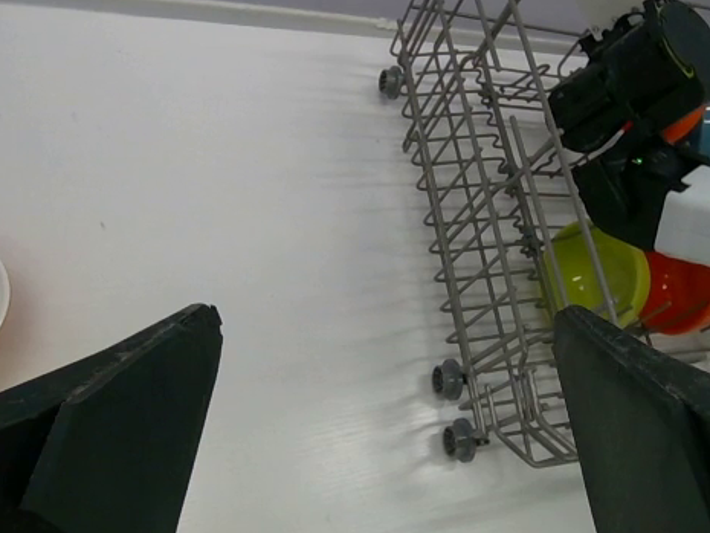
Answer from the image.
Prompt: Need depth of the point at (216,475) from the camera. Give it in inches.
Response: Around 17.9 inches.

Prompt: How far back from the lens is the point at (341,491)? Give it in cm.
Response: Around 47.2 centimetres.

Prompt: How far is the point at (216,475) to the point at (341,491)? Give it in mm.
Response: Around 95 millimetres.

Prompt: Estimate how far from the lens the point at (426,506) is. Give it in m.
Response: Around 0.482 metres.

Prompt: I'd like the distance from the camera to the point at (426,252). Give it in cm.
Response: Around 58.5 centimetres.

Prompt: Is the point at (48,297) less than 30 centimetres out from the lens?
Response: No.

